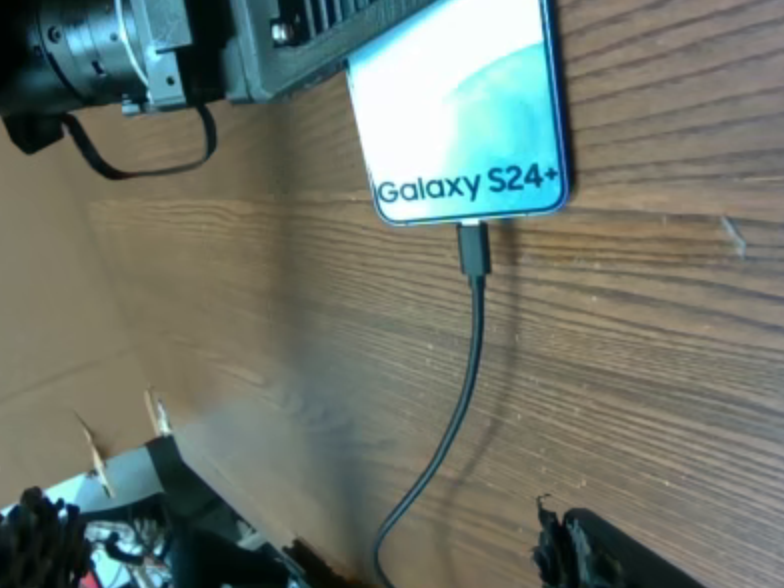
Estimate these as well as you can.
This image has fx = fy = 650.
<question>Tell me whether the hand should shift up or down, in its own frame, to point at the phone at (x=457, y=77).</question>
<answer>Up</answer>
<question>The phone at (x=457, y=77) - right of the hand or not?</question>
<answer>Yes</answer>
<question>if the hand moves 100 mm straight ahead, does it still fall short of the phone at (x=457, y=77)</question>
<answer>Yes</answer>
